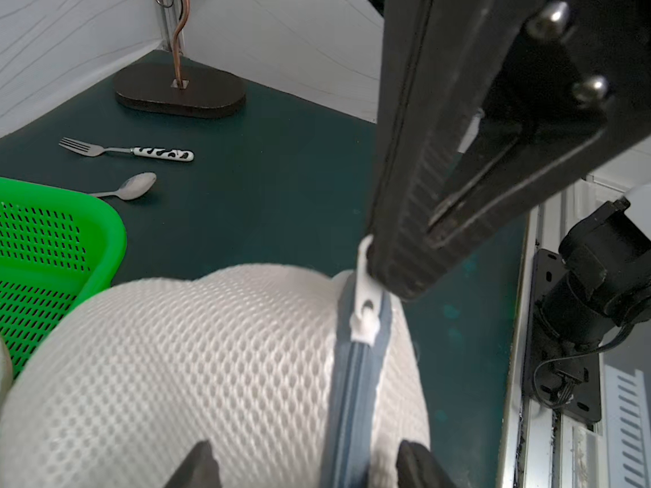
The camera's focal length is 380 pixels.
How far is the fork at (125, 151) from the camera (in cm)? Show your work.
Physical span ≈ 18.7 cm
Edges: (60, 145), (193, 159)
Apparent span = sqrt((193 - 60)^2 + (159 - 145)^2) = 134 px
Depth = focal length * physical span / apparent span = 380 * 18.7 / 134 = 53.0 cm
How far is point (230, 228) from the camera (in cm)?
47.8
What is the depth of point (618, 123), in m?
0.09
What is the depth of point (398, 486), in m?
0.09
